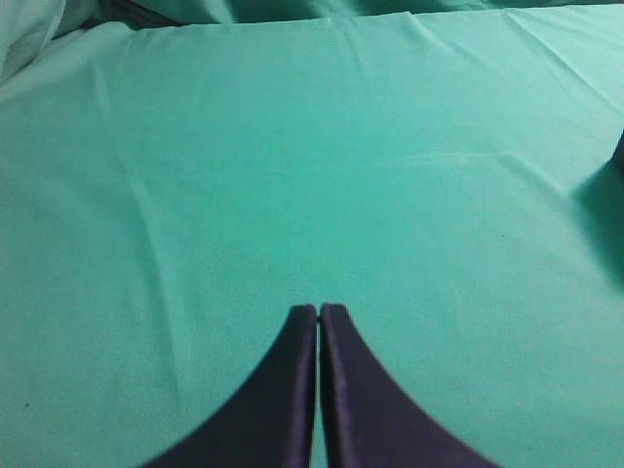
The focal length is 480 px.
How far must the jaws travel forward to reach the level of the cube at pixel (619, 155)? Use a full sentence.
The fingertips would come level with the cube at pixel (619, 155) after a forward move of 25.9 centimeters.
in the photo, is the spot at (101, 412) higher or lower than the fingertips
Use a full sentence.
The spot at (101, 412) is lower in the photo.
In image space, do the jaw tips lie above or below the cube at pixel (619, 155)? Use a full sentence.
In the photo, the jaw tips are below the cube at pixel (619, 155).
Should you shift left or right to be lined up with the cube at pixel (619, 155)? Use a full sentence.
With the gripper as reference, the cube at pixel (619, 155) sits to the right.
